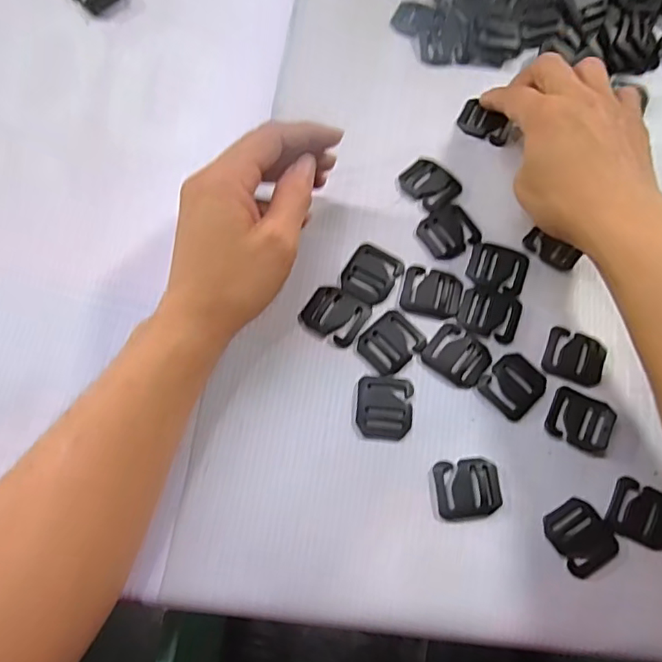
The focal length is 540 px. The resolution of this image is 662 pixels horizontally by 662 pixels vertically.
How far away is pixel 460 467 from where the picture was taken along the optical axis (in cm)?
28.3

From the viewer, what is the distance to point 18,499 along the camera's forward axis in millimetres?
227

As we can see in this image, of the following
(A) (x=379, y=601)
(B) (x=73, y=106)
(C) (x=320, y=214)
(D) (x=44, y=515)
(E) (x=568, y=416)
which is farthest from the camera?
(B) (x=73, y=106)

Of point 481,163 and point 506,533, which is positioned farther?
point 481,163

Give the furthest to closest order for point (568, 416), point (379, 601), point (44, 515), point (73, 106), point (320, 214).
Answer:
point (73, 106), point (320, 214), point (568, 416), point (379, 601), point (44, 515)

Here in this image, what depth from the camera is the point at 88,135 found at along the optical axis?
37.3cm

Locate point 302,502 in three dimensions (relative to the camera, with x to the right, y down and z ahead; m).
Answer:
(-0.014, 0.091, 0.280)

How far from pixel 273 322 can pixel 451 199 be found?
0.456 ft

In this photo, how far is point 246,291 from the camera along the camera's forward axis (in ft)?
0.882

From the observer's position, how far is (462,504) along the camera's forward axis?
27.6 cm

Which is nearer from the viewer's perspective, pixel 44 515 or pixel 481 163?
pixel 44 515

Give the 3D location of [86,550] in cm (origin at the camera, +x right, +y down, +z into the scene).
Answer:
(-10.3, 9.4, 22.9)

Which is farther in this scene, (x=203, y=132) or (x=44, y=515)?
(x=203, y=132)

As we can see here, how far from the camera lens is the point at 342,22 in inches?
16.03

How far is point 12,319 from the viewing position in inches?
12.65

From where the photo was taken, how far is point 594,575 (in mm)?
263

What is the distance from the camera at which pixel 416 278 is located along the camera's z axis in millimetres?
327

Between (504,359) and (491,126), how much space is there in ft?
0.536

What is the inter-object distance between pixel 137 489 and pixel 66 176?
0.716 feet

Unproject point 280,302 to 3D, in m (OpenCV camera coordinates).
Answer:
(-0.029, -0.015, 0.321)

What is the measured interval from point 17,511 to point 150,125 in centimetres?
25.6

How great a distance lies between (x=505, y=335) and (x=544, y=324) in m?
0.025

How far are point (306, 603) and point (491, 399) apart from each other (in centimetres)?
14.7
